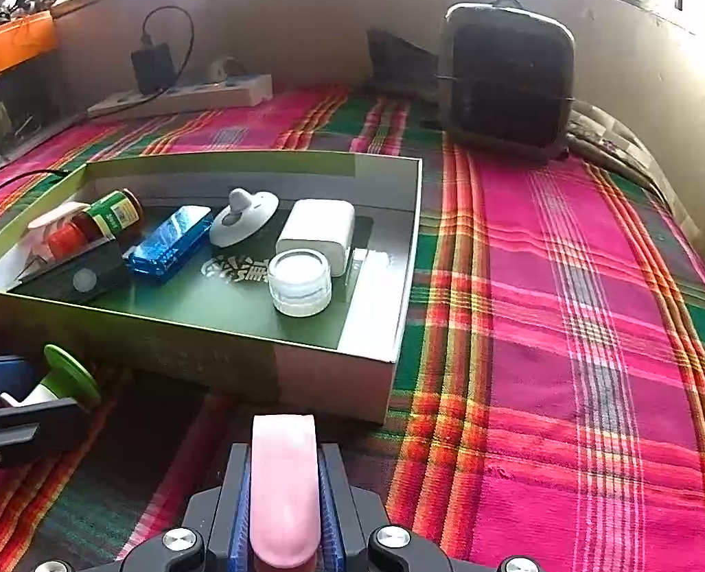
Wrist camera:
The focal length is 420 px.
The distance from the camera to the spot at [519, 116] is 32 cm.
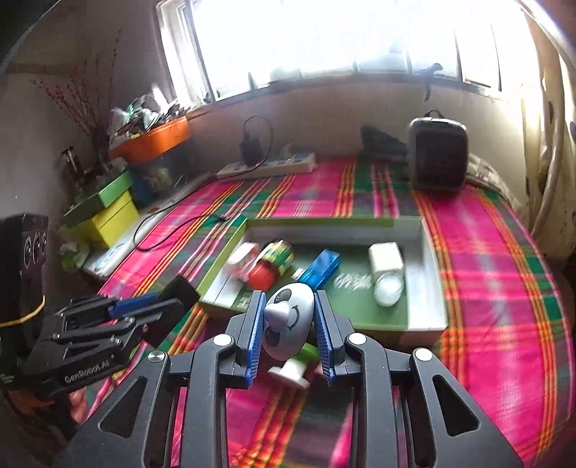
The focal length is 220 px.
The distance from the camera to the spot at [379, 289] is 20 cm.
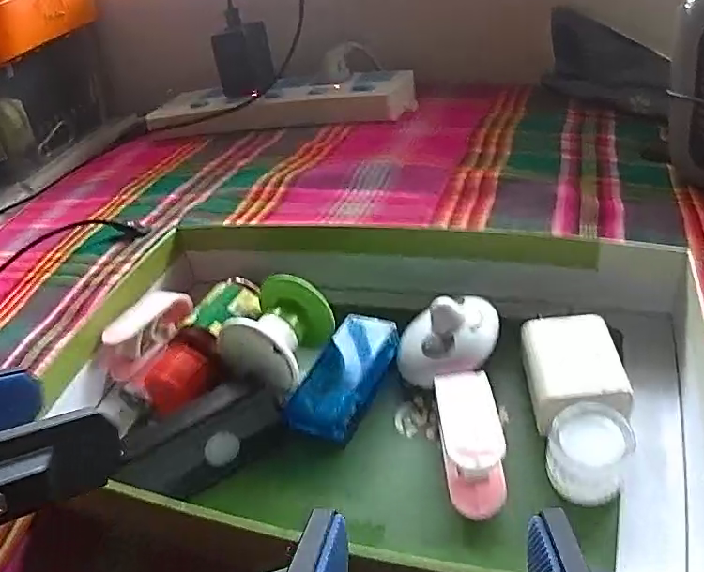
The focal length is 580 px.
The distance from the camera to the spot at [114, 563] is 17 cm.
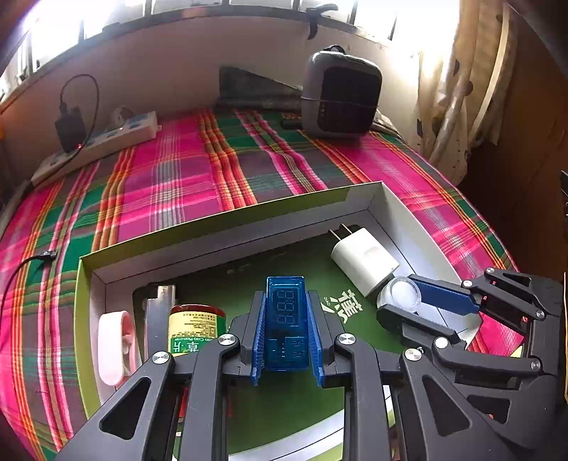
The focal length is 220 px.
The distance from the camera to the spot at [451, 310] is 11 cm.
